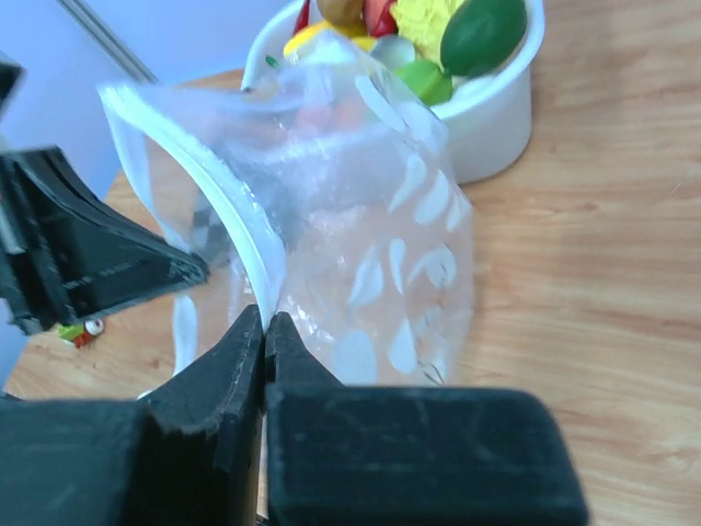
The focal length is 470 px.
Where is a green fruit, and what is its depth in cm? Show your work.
Pixel: (485, 30)
Edges: (443, 38), (521, 38)
Apparent size = 521 - 443 = 78 px
True size ≈ 6.6 cm
Depth = focal length * true size / apparent size = 470 * 6.6 / 78 = 39.8 cm
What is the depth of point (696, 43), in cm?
47.9
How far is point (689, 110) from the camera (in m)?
0.450
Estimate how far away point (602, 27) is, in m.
0.544
